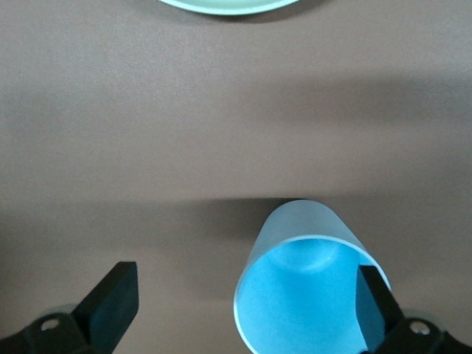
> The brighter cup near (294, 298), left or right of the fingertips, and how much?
right by 25 mm
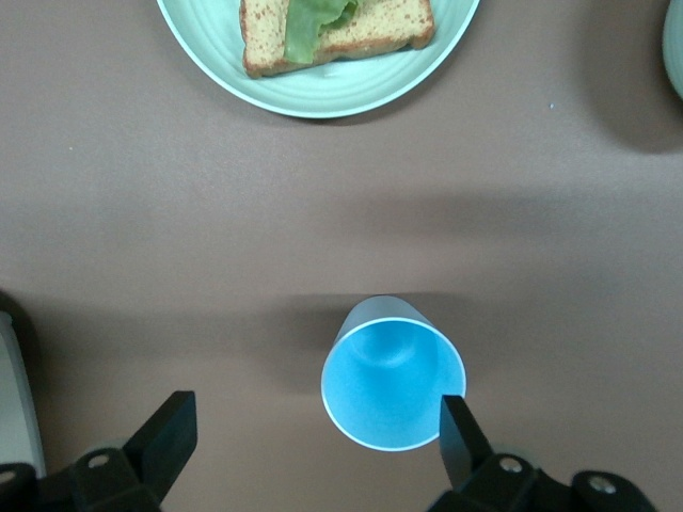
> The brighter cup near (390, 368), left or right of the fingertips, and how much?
right by 43 mm
